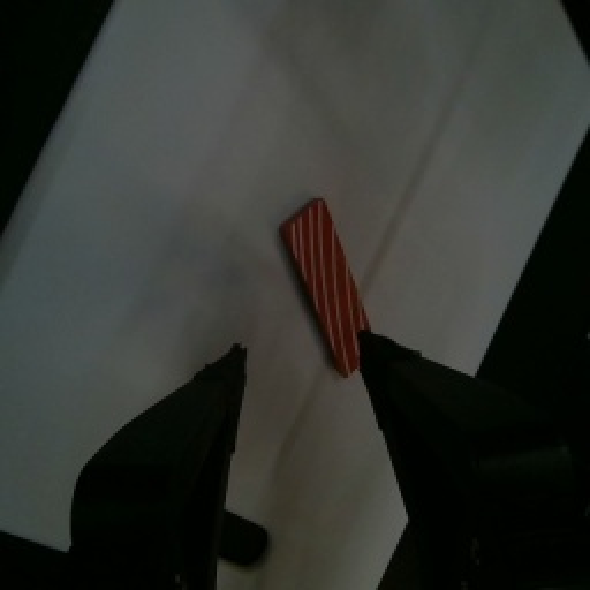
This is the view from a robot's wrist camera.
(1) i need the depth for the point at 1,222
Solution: Approx. 136 millimeters
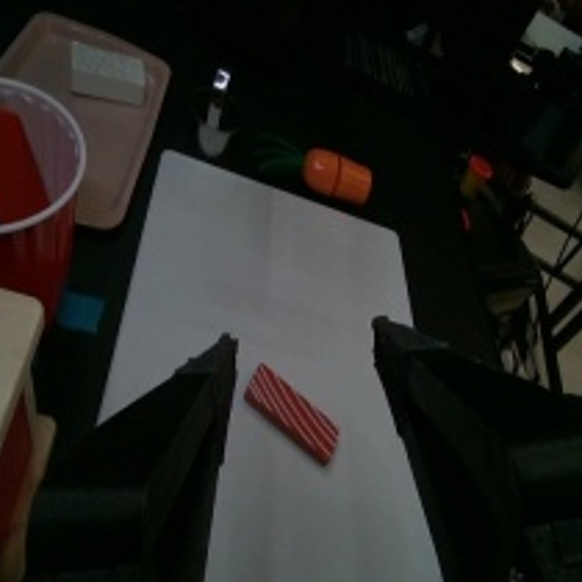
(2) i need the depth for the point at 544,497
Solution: Approx. 71 millimeters
